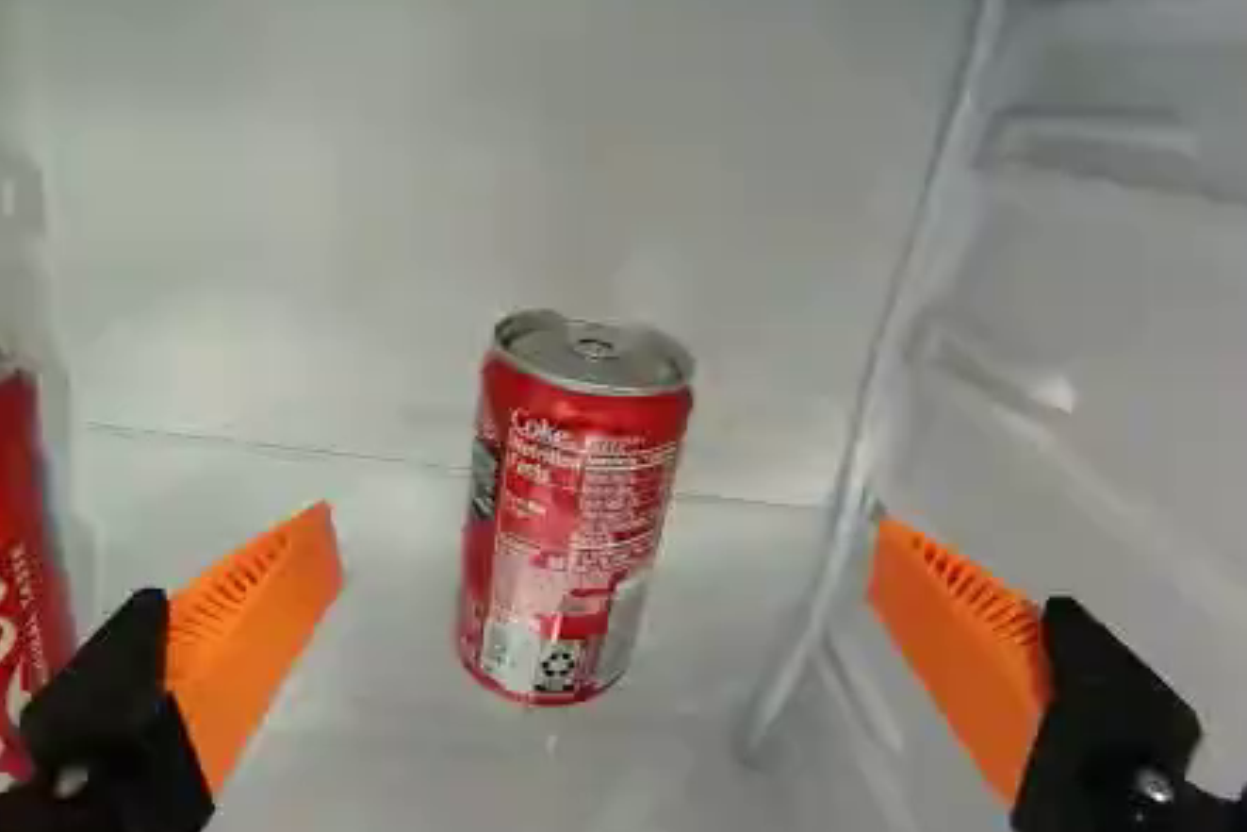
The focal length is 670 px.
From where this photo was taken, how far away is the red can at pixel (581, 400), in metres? The camera is 0.159 m from the red can at pixel (581, 400).
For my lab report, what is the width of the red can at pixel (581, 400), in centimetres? I'd put it at 5.0 cm.
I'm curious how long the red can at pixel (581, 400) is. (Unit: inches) Probably 4.2 in.
